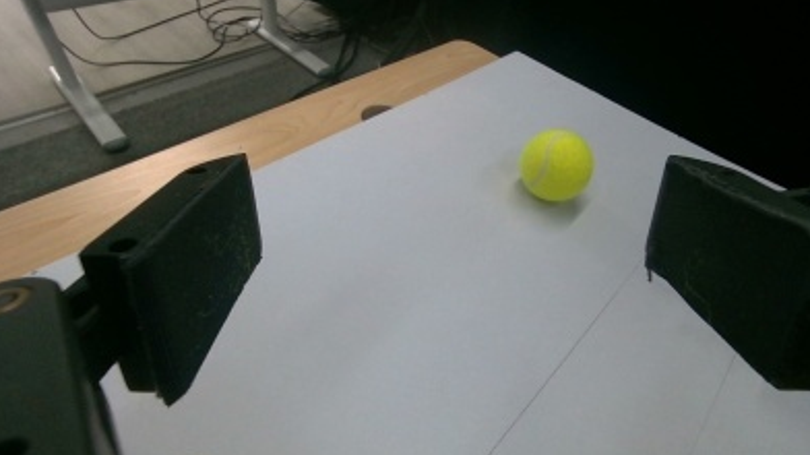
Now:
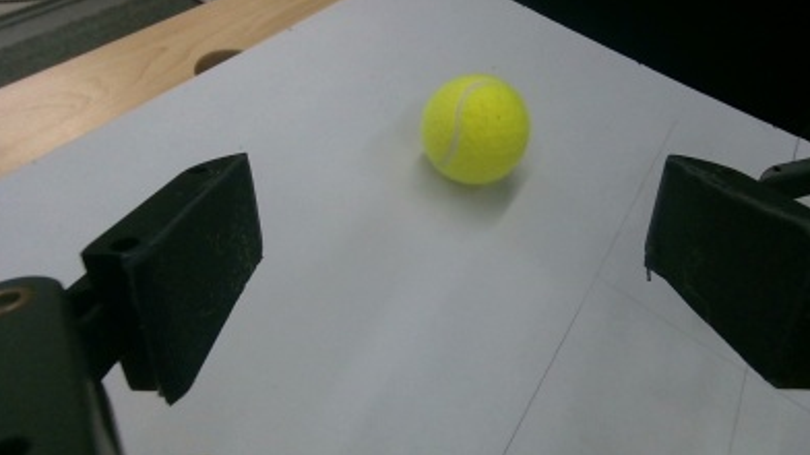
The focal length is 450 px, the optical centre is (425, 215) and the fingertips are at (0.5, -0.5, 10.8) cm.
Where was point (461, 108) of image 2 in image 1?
[550, 147]
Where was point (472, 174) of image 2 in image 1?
[552, 193]
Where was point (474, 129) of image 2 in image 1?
[557, 161]
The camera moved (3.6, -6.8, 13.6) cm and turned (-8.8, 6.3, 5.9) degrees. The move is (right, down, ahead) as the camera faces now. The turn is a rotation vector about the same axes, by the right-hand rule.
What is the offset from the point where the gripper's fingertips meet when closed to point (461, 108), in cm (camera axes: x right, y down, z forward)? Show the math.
Same point in image 1: (550, 147)
Lens distortion: small
With the camera's turn undone = (550, 147) rotated by (8.8, -6.3, -5.9) degrees = (490, 66)
Disparity in y = 66 - 108 = -42 px
Pixels from centre = 66 - 215 = -149 px
Depth = (focal length * move down - pixels from centre * move ahead) / disparity = (450 * (-6.8) - (-149) * 13.6) / (-42) = (-3060 - (-2026.4)) / (-42) = -1033.6 / (-42) = 24.6 cm
Right of the camera = (x - centre x) * depth / focal length = (461 - 425) * 24.6 / 450 = 2.0 cm
Down from the camera = (y - centre y) * depth / focal length = (108 - 215) * 24.6 / 450 = -5.8 cm
From the fingertips = (right, down, depth) - fingertips = (2.0, -5.8, 24.6) - (0.5, -0.5, 10.8) = (1.5, -5.3, 13.8) cm
Is that point where the fingertips would close? no
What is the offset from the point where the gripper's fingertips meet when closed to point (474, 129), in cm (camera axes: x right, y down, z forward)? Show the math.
Same point in image 1: (557, 161)
Lens distortion: small
With the camera's turn undone = (557, 161) rotated by (8.8, -6.3, -5.9) degrees = (498, 80)
Disparity in y = 80 - 129 = -49 px
Pixels from centre = 80 - 215 = -135 px
Depth = (focal length * move down - pixels from centre * move ahead) / disparity = (450 * (-6.8) - (-135) * 13.6) / (-49) = (-3060 - (-1836)) / (-49) = -1224 / (-49) = 25.0 cm
Right of the camera = (x - centre x) * depth / focal length = (474 - 425) * 25.0 / 450 = 2.7 cm
Down from the camera = (y - centre y) * depth / focal length = (129 - 215) * 25.0 / 450 = -4.8 cm
From the fingertips = (right, down, depth) - fingertips = (2.7, -4.8, 25.0) - (0.5, -0.5, 10.8) = (2.2, -4.3, 14.2) cm
Is that point where the fingertips would close? no
